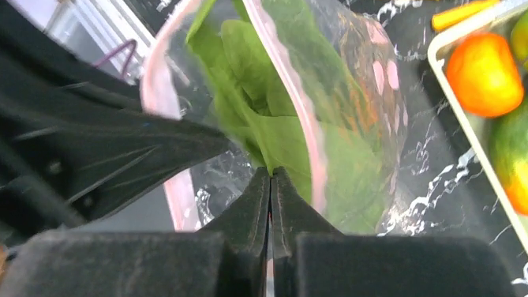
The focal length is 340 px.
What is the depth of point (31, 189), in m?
0.13
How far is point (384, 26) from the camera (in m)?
0.42
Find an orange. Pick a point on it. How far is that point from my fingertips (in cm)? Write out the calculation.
Where the fingertips would meet: at (270, 173), depth ~ 14.9 cm
Orange: at (482, 70), depth ~ 31.4 cm
Forward = object depth - fingertip depth = 31.4 - 14.9 = 16.5 cm
Right of the fingertips ~ 19.3 cm
Down from the fingertips ~ -7.3 cm
Straight-line distance = sqrt(forward**2 + right**2 + down**2) = sqrt(16.5**2 + 19.3**2 + (-7.3)**2) = 26.4 cm
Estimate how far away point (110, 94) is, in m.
0.15
